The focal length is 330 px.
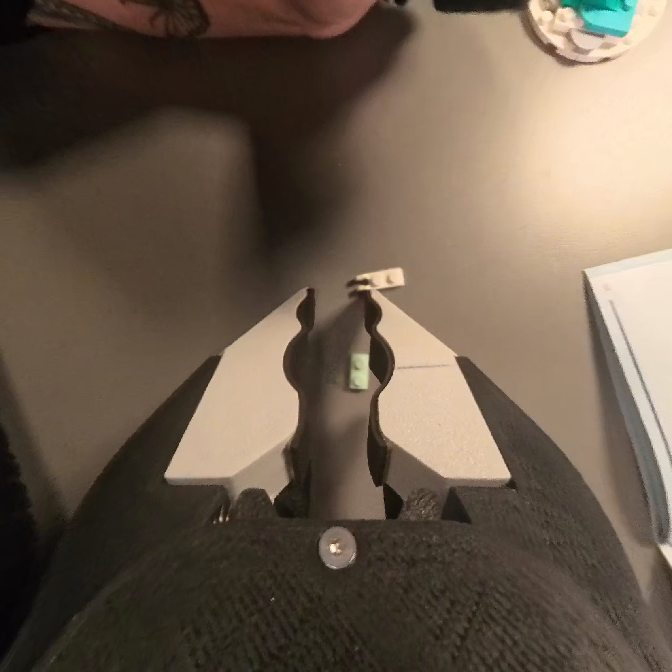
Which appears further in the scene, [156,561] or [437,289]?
[437,289]

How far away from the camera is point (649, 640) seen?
0.046 meters

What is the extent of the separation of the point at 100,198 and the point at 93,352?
0.252 feet

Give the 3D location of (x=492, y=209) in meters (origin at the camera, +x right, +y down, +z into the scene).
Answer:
(0.075, -0.061, 0.152)

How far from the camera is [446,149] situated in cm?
15.2

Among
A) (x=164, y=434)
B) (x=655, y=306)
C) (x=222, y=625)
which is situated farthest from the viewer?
(x=655, y=306)

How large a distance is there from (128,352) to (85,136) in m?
0.111

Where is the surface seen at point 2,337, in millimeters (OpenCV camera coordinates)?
(-167, 0, 166)

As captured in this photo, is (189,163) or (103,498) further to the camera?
(189,163)

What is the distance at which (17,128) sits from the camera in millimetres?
163

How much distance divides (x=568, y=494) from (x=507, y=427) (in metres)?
0.016

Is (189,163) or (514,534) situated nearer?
(514,534)

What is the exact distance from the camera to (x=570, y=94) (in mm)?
148

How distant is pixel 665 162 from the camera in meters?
0.146

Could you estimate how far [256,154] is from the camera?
0.157m

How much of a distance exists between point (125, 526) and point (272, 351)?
5.1cm

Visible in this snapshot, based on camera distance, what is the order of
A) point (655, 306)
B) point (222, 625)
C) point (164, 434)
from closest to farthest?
point (222, 625), point (164, 434), point (655, 306)

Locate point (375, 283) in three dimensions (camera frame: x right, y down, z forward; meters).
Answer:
(0.019, -0.026, 0.155)

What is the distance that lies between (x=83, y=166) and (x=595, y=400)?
0.273m

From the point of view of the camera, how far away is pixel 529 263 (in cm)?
15.2

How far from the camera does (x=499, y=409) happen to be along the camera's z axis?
78 mm

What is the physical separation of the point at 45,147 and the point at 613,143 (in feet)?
0.913

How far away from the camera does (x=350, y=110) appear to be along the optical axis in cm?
15.4
